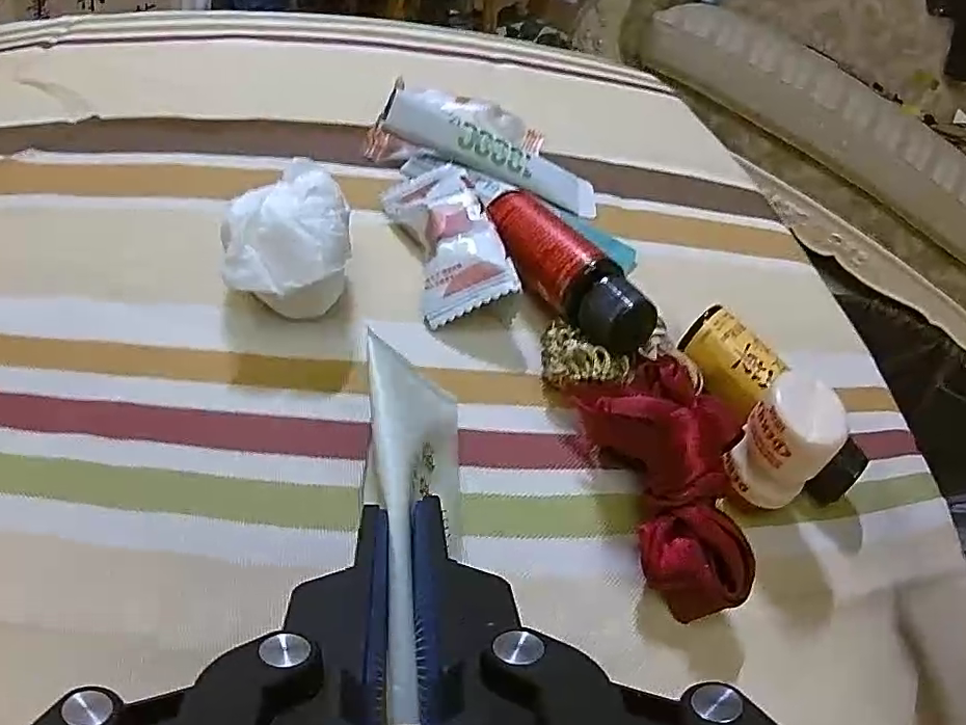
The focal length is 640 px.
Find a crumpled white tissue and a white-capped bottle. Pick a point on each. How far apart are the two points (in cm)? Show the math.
Crumpled white tissue: at (286, 242), depth: about 16.5 cm
White-capped bottle: at (786, 438), depth: about 13.3 cm
Difference across the image: about 13.4 cm
Depth difference = 16.5 - 13.3 = 3.2 cm
Distance = sqrt(difference across the image^2 + depth difference^2) = sqrt(13.4^2 + 3.2^2) = 13.8 cm
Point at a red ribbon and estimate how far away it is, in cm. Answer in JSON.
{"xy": [682, 489], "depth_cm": 13.5}
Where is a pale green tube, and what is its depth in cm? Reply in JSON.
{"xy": [407, 419], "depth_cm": 13.3}
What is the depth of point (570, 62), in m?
0.39
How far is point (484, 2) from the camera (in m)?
1.18
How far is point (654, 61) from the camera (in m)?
1.39
